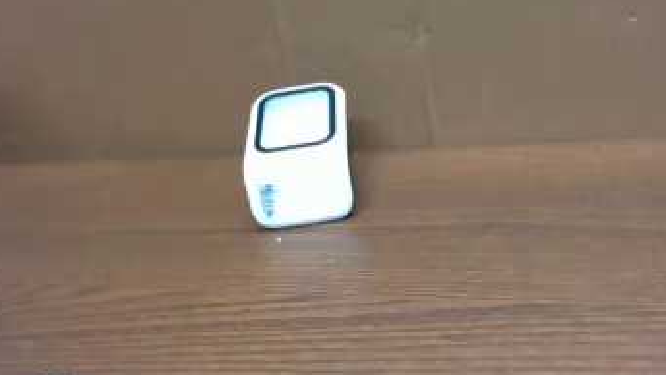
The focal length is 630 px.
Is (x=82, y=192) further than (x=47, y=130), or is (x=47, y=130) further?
(x=47, y=130)

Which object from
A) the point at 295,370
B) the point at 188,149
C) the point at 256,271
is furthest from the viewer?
the point at 188,149

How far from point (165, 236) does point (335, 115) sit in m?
0.189

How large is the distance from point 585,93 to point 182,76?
437 mm

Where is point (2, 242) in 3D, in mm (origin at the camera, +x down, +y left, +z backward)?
(54, 322, -642)

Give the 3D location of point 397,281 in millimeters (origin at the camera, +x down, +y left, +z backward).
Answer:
(67, -47, -446)

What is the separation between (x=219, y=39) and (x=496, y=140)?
31.4 centimetres

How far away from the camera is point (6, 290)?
1.800ft

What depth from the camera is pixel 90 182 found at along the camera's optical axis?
29.59 inches

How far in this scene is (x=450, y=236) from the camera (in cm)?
48.3

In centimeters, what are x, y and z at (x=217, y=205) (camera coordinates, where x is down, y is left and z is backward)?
(1.8, 11.0, -61.9)

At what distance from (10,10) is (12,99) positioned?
0.402ft

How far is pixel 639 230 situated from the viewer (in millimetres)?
438

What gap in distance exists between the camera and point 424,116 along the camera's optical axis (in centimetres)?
64.2

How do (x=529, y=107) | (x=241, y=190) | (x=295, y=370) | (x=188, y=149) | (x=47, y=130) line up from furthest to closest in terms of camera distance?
(x=47, y=130) > (x=188, y=149) > (x=241, y=190) > (x=529, y=107) > (x=295, y=370)

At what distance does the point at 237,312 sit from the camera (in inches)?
17.79

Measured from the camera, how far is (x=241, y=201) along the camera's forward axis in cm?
61.8

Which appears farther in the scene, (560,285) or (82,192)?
(82,192)

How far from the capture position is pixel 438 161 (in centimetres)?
61.4

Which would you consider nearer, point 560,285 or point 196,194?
point 560,285

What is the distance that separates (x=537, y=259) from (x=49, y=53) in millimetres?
633

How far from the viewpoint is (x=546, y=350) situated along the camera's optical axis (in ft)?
1.154

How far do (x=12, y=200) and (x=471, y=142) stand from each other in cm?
52.3
